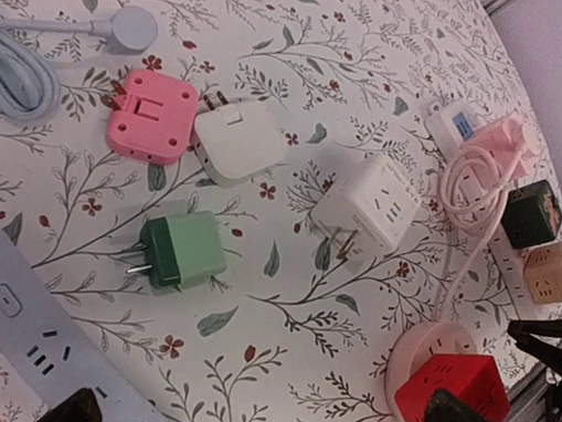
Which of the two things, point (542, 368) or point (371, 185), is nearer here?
point (371, 185)

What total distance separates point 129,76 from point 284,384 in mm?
246

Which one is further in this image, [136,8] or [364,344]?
[364,344]

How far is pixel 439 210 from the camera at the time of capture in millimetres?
379

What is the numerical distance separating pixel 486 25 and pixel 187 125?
708mm

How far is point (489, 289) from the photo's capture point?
39.1cm

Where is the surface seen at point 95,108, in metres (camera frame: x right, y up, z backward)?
(-0.131, 0.074, -0.239)

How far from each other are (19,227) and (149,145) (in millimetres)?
101

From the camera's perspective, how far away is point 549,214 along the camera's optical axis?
0.339 m

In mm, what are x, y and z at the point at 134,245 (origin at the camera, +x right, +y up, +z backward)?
(-94, -22, -228)

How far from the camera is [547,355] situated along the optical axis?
0.229 m

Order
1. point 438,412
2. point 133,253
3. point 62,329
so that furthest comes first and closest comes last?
1. point 133,253
2. point 62,329
3. point 438,412

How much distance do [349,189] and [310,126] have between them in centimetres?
9.4

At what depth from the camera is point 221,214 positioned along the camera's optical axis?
0.262 meters

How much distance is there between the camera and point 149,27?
0.783 feet

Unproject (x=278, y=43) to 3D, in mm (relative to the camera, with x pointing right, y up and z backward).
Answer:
(-1, 160, -336)

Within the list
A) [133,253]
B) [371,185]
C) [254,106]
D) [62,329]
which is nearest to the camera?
[62,329]

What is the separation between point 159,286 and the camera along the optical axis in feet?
0.687

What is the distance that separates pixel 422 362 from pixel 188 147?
0.250 m

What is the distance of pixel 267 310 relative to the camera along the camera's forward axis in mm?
259

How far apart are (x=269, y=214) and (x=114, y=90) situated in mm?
150

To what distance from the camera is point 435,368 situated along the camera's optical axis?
26.1cm

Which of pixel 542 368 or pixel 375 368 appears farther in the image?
pixel 542 368
